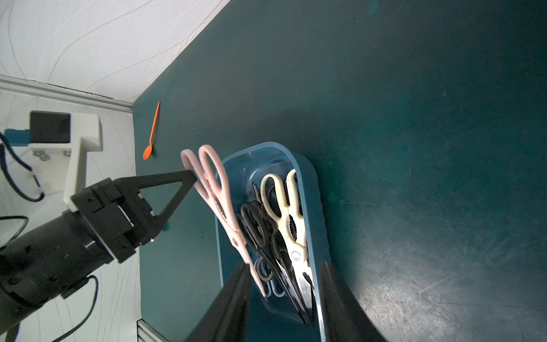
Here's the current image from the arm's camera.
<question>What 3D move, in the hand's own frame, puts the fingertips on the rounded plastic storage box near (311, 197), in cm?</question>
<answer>right: 4.0, down: 4.1 and forward: 12.5</answer>
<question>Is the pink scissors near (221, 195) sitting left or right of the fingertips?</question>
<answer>left</answer>
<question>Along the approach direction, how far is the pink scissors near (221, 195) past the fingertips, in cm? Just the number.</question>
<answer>12.8</answer>
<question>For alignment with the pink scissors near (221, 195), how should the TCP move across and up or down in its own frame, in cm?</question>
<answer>left: 6.7 and down: 4.1</answer>
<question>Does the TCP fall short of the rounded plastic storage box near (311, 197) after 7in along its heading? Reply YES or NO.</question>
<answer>NO</answer>
